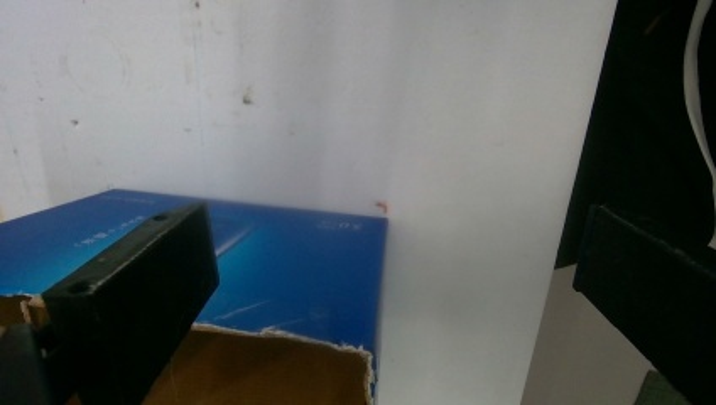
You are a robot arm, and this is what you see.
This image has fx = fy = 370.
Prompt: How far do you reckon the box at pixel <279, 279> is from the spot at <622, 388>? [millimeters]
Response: roughly 1320mm

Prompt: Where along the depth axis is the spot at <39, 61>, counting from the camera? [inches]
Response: Maybe 11.6in.

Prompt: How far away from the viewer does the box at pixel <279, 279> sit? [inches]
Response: 7.6in.

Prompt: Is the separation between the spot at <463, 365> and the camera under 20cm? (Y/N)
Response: N.

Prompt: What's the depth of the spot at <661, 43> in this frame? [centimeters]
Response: 33.7cm from the camera.

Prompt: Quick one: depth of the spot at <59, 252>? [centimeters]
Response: I'd estimate 20.1cm.

